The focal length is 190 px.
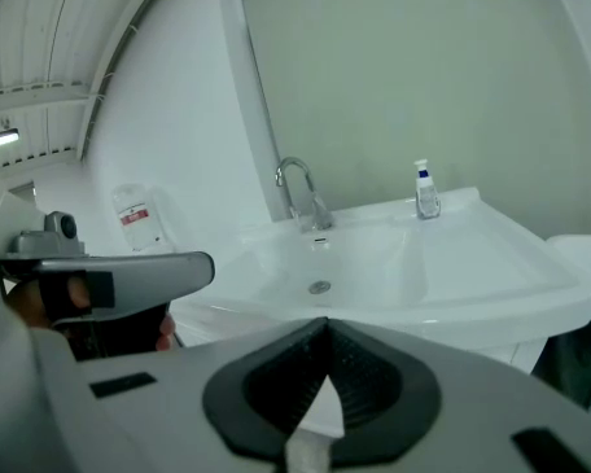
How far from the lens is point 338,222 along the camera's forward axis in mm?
646

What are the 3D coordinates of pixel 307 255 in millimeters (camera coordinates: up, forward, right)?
(-60, 603, 37)

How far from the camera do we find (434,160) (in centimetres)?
55.7

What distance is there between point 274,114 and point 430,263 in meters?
0.872

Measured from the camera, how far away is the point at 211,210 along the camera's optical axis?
1.003 meters

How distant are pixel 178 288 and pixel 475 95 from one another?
89.4cm

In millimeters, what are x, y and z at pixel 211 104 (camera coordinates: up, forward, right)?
(580, 769, -398)

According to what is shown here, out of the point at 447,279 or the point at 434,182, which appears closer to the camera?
the point at 447,279

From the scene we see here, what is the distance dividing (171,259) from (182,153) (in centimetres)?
111.3

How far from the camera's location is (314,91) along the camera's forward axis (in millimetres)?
686

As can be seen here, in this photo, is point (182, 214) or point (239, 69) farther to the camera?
point (182, 214)

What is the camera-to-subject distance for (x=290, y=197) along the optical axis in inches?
36.16

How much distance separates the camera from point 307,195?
87.0 cm

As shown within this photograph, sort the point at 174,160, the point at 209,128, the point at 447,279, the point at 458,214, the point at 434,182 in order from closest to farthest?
the point at 447,279 → the point at 458,214 → the point at 434,182 → the point at 209,128 → the point at 174,160

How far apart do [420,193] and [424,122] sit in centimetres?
33.1

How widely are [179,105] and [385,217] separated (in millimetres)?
1143

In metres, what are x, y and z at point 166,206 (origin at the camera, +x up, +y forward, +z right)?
(0.189, 1.245, -0.877)

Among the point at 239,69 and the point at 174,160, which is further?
the point at 174,160

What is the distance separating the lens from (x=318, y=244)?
0.605 m

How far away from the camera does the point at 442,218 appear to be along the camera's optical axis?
425mm

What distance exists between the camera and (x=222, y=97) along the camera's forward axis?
0.732m

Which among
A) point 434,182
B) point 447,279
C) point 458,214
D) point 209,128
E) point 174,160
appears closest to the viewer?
point 447,279

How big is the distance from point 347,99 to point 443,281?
2.397 feet
